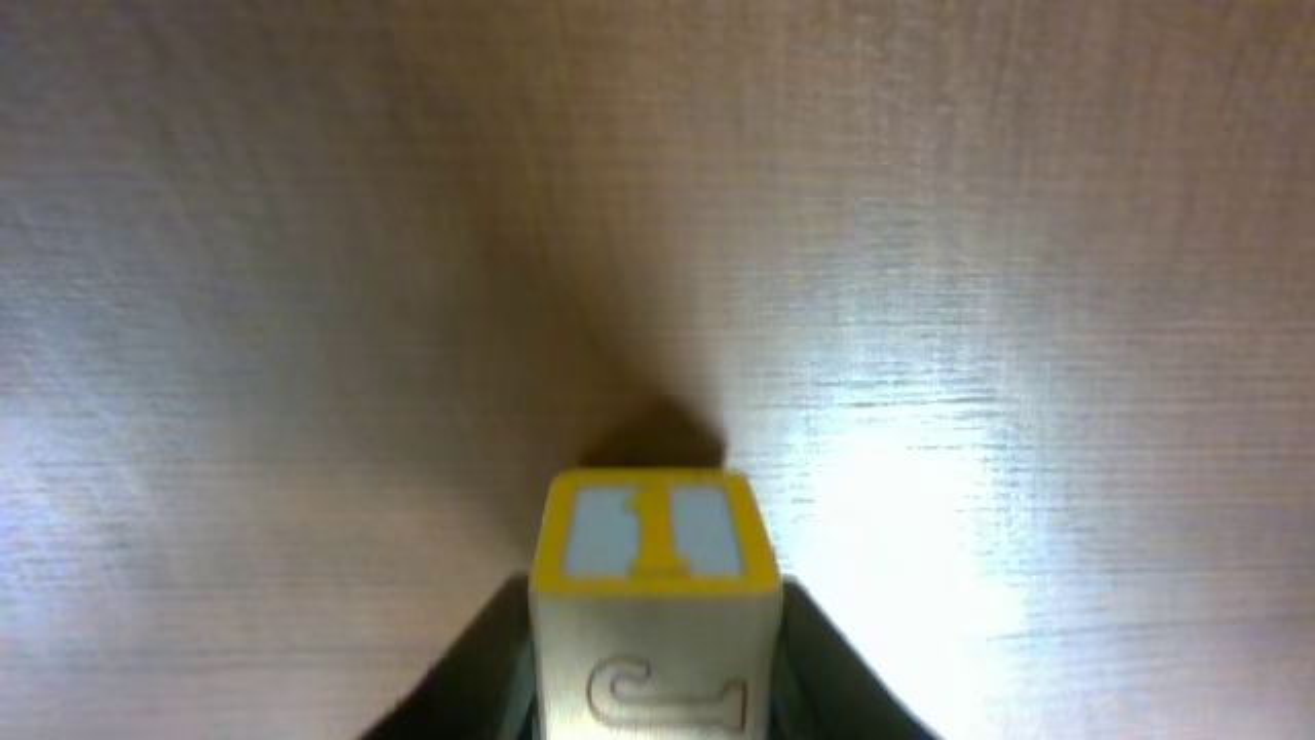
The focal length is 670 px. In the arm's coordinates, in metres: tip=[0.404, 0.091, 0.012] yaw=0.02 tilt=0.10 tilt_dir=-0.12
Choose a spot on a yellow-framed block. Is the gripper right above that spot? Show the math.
Yellow-framed block: pixel (658, 595)
Going straight down, the gripper lands at: (650, 612)
Gap right in the picture: about -0.001 m
Gap up in the picture: about 0.017 m
Picture right, in the arm's axes = (cos(yaw), sin(yaw)) = (cos(0.02), sin(0.02)) = (1.000, 0.020)
Picture up, in the arm's axes = (-sin(yaw), cos(yaw)) = (-0.020, 1.000)
Move = gap right * picture right + gap up * picture up = -0.001 * (1.000, 0.020) + 0.017 * (-0.020, 1.000) = (-0.001, 0.017) m
New position = tip + move = (0.404, 0.091) + (-0.001, 0.017) = (0.403, 0.108) m
Distance to move = sqrt((-0.001)^2 + 0.017^2) = 0.017 m
Lined up (within 0.02 m)? 0.017 < 0.02, so yes
